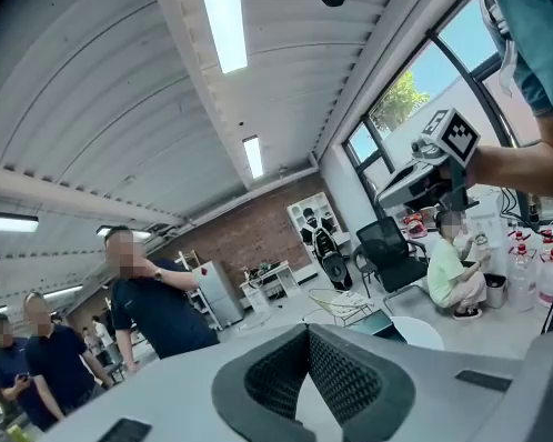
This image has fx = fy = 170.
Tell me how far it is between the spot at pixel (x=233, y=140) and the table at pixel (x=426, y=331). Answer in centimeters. 328.9 cm
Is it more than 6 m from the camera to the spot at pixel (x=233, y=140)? no
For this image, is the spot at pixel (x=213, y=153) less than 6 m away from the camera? yes
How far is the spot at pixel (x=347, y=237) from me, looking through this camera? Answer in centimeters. 446.0 cm
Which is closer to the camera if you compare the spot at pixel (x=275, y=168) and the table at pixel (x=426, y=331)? the table at pixel (x=426, y=331)
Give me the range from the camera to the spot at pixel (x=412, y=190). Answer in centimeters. 19.9 cm
